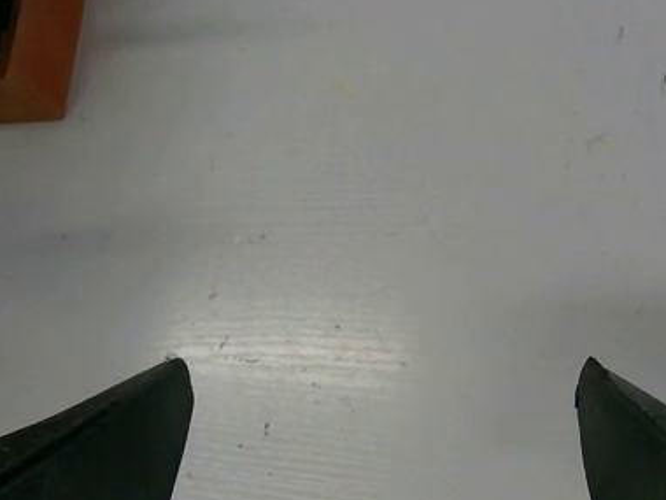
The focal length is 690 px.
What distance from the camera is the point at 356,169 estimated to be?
0.379 meters

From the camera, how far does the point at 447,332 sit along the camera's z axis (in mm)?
337

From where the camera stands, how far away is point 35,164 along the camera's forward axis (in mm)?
441

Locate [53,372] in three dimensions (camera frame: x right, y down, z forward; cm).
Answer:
(-15.4, 6.9, 39.4)

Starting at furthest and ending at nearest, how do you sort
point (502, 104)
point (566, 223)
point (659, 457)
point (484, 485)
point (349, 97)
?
point (349, 97) > point (502, 104) > point (566, 223) > point (484, 485) > point (659, 457)

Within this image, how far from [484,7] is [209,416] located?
26.8cm

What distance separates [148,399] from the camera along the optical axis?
0.128 m

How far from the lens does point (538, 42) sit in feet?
1.216

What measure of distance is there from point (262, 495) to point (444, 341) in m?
0.119

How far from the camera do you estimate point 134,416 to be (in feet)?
0.400

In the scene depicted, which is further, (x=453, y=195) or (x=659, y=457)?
(x=453, y=195)

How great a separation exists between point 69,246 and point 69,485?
0.338 metres

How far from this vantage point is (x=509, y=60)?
372 millimetres

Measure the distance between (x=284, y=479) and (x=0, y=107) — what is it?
0.278 metres

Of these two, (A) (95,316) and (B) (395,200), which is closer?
(B) (395,200)

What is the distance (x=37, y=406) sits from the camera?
15.37 inches

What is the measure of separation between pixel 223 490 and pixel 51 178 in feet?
0.711

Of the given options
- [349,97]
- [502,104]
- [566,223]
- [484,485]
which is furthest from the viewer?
[349,97]

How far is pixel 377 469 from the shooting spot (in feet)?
1.074

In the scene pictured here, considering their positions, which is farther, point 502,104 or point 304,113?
point 304,113

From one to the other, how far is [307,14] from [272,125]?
72 mm

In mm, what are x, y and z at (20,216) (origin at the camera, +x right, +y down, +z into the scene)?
(-185, -19, 432)

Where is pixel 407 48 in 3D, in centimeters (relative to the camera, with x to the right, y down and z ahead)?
(4.3, -11.3, 39.2)
